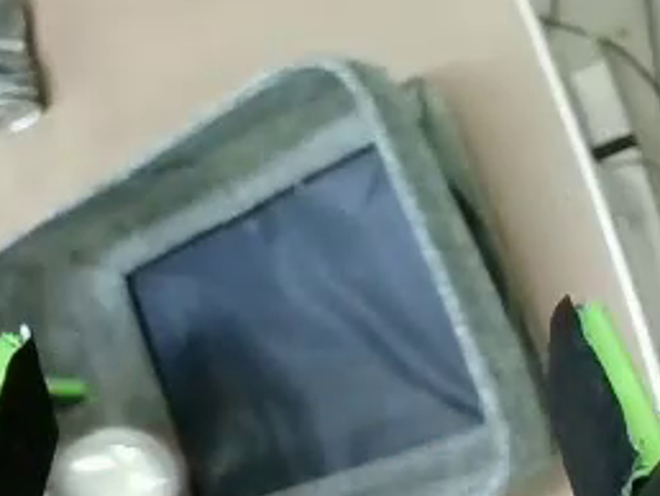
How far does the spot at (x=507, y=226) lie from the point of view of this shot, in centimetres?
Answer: It's about 43.1 cm away.
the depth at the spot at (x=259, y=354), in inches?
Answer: I'd say 19.1 in.
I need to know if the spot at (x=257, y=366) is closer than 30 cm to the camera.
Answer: no
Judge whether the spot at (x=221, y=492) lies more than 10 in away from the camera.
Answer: yes
